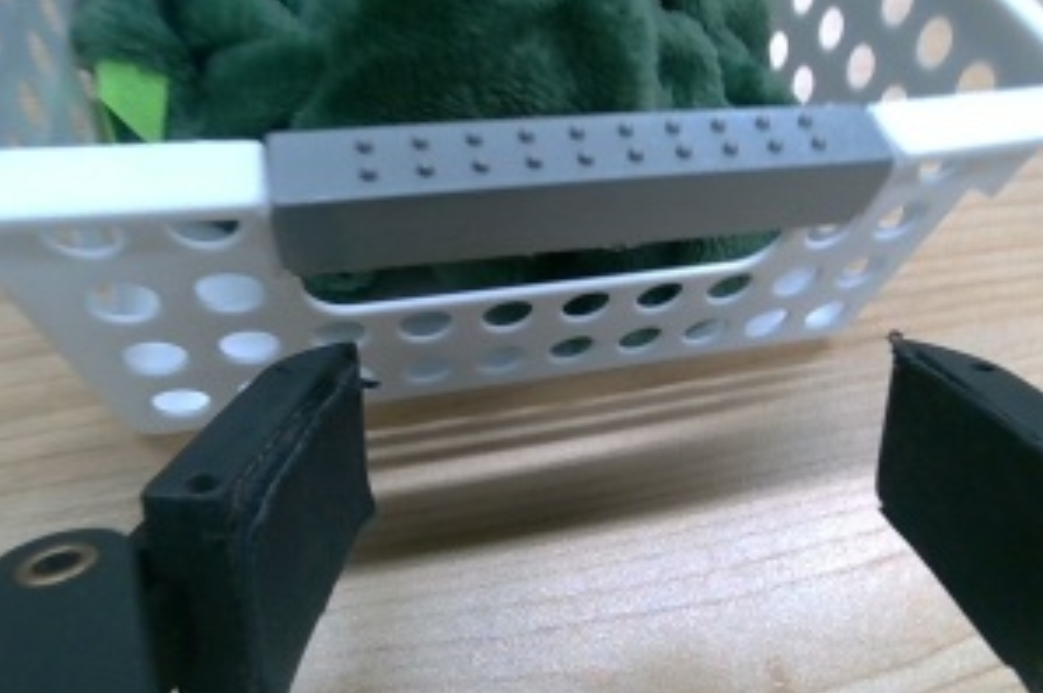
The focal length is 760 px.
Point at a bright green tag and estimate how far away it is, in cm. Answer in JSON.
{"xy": [134, 92], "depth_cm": 15.2}
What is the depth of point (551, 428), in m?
0.156
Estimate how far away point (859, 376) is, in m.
0.174
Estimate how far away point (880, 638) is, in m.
0.139
